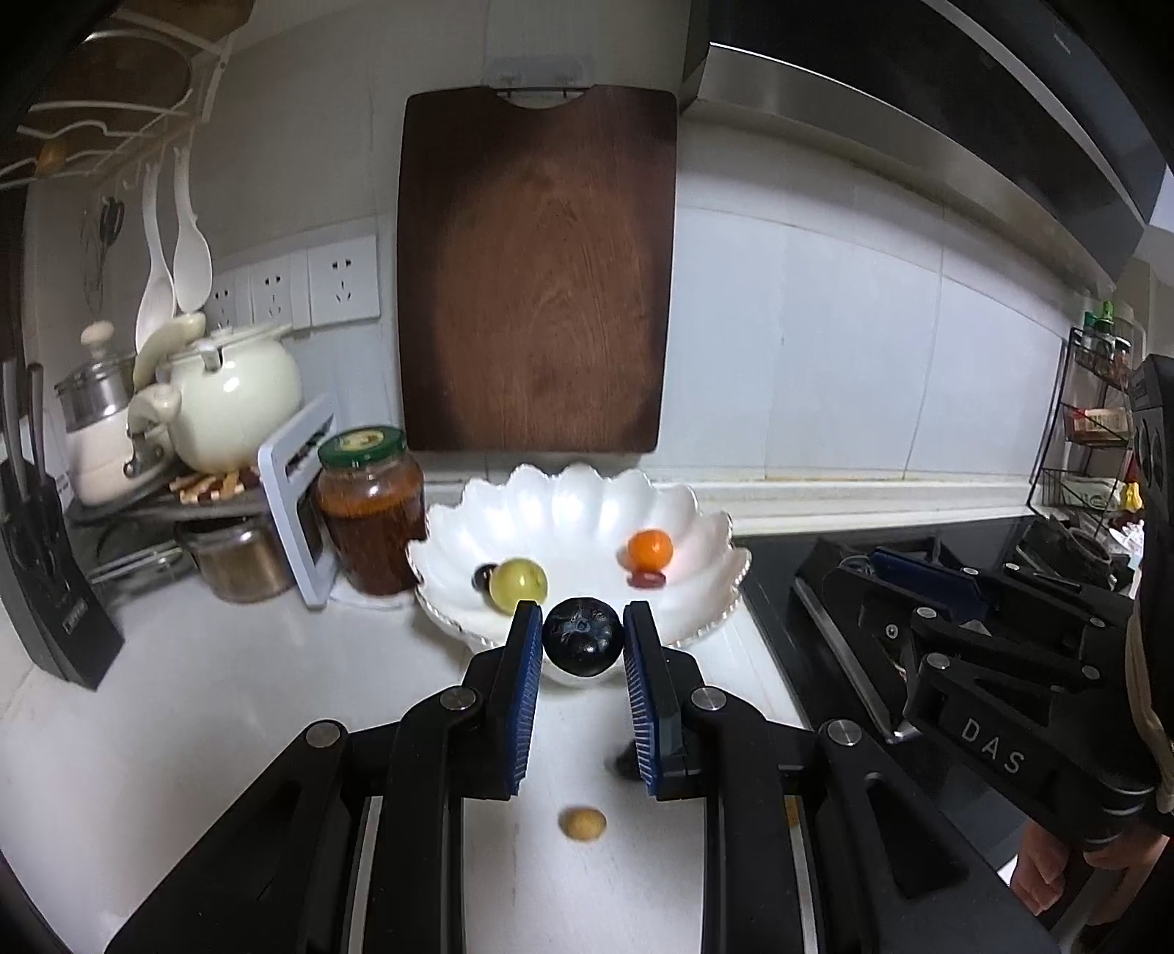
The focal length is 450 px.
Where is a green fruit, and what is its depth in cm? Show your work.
Position in the image: (515, 581)
Edge pixels: (490, 594), (545, 573)
Size in the image = sqrt((545 - 490)^2 + (594 - 573)^2) = 59 px
Physical size ≈ 4.8 cm
Depth = focal length * physical size / size in the image = 450 * 4.8 / 59 = 36.6 cm
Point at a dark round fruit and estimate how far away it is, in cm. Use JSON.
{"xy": [580, 630], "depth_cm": 11.5}
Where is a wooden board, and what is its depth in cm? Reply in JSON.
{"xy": [536, 220], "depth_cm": 36.0}
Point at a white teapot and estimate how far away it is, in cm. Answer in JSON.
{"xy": [234, 385], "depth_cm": 30.0}
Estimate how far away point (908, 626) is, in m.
0.11
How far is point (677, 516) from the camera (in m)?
0.46
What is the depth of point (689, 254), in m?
0.41
